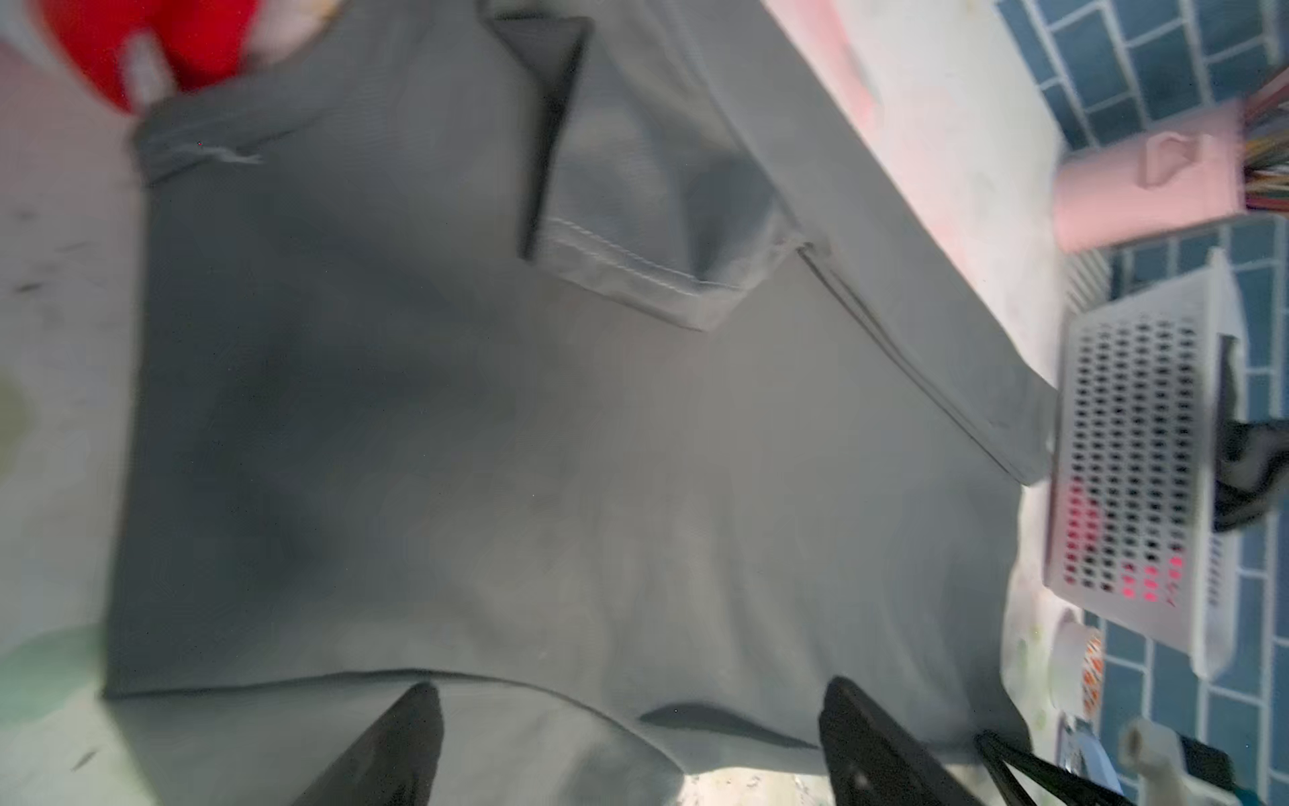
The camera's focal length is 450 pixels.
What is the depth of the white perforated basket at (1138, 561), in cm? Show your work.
True span ~ 30.2 cm
Opposite edges: (1139, 632), (1152, 287)
Apparent span = sqrt((1152 - 1139)**2 + (632 - 287)**2) = 345 px
Depth = focal length * true span / apparent span = 450 * 30.2 / 345 = 39.4 cm
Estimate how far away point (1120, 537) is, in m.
0.421
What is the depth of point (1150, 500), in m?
0.405
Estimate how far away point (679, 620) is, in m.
0.205
